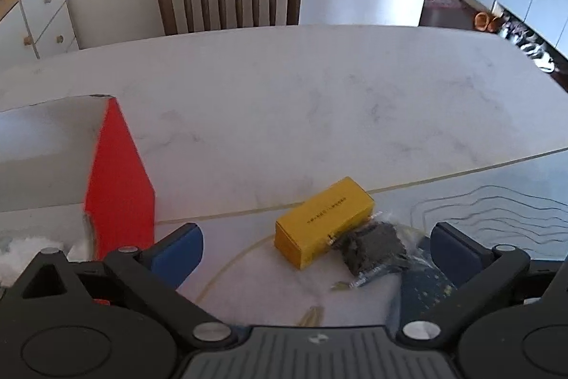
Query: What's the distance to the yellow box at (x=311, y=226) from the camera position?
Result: 246 millimetres
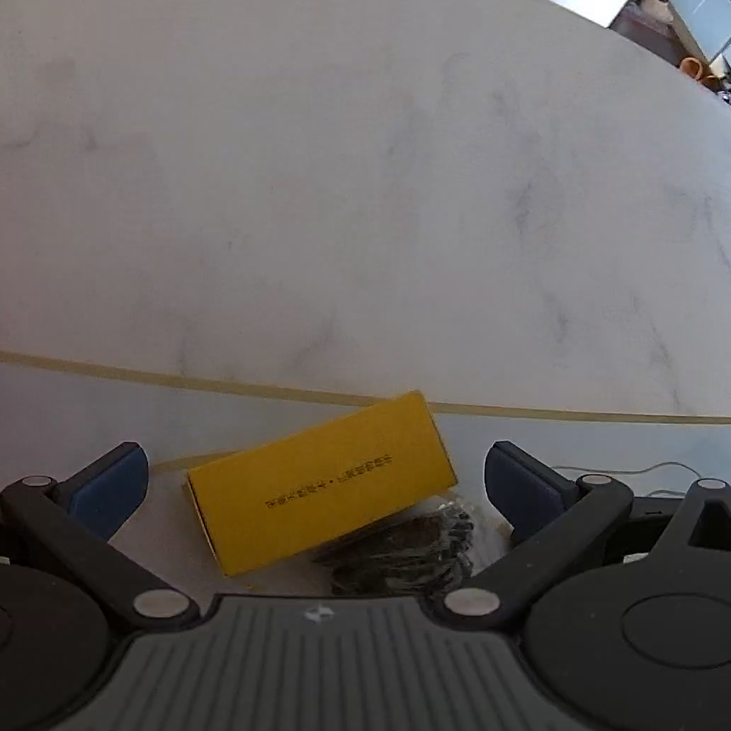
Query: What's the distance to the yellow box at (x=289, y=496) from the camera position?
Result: 127 millimetres
